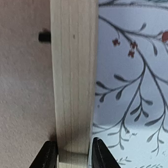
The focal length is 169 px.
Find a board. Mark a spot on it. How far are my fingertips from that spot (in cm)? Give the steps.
Where the fingertips would meet: at (73, 147), depth ≈ 9.3 cm
Board: at (73, 41), depth ≈ 7.6 cm
Ahead = object depth − fingertip depth = 7.6 − 9.3 = -1.7 cm
Right of the fingertips ≈ 0.0 cm
Down from the fingertips ≈ -6.1 cm
Total distance = √(ahead² + right² + down²) = √((-1.7)² + 0.0² + (-6.1)²) = 6.3 cm
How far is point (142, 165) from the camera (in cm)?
11.3
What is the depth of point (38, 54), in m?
0.09
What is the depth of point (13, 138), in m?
0.12
